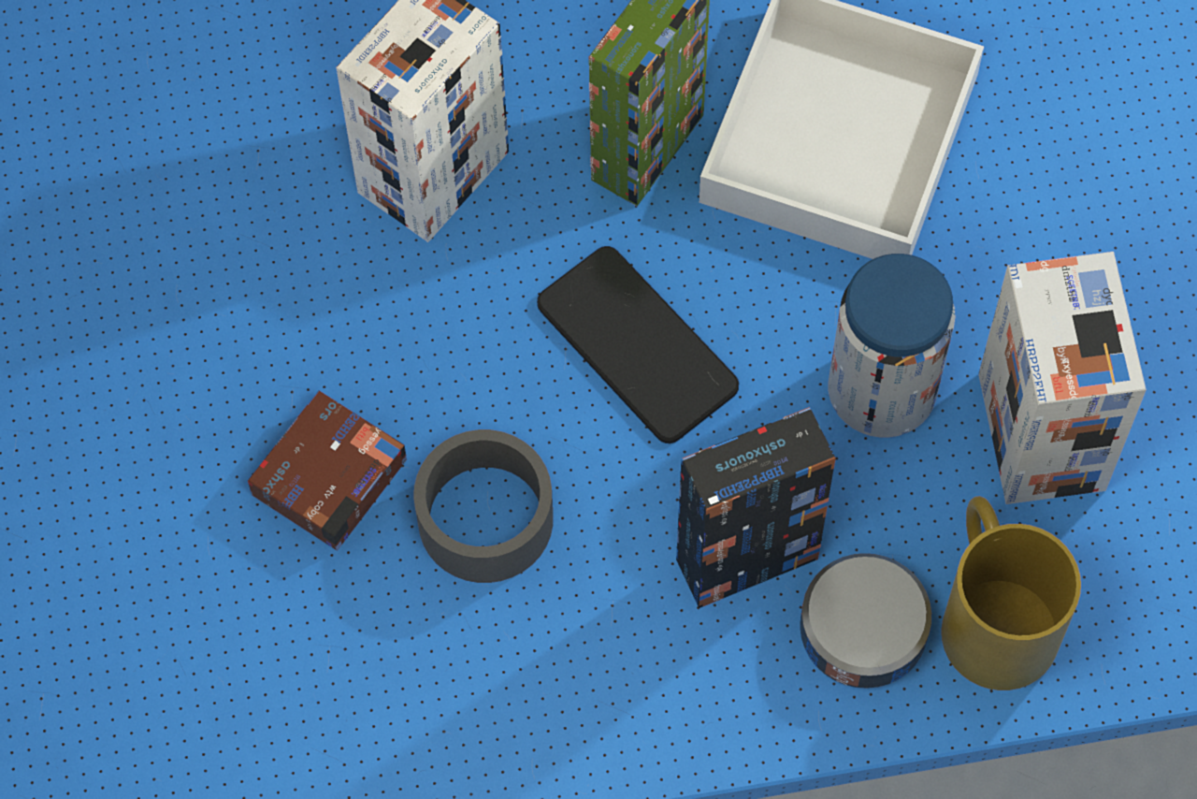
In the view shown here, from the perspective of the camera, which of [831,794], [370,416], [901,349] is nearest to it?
[901,349]

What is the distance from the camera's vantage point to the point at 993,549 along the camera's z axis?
1.939m

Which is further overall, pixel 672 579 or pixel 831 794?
pixel 831 794

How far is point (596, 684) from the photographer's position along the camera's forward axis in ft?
6.475

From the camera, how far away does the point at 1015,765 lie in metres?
2.886

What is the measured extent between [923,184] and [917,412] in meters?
0.193

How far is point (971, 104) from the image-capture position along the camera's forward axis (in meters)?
2.147

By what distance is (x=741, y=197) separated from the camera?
2.087 metres

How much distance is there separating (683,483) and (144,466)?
0.400 metres

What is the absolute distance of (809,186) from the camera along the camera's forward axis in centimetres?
211.8

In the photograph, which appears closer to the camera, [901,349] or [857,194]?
[901,349]

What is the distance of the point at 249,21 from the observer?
2.179 m

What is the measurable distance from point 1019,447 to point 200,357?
568mm

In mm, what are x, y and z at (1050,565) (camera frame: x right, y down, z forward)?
(294, 108, 1937)

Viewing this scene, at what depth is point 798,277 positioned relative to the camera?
2093mm

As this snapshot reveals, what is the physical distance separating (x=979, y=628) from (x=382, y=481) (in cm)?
41.8

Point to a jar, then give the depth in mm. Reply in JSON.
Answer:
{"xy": [890, 344], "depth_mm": 1912}

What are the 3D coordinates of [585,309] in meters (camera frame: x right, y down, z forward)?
(-0.009, -0.063, 2.075)
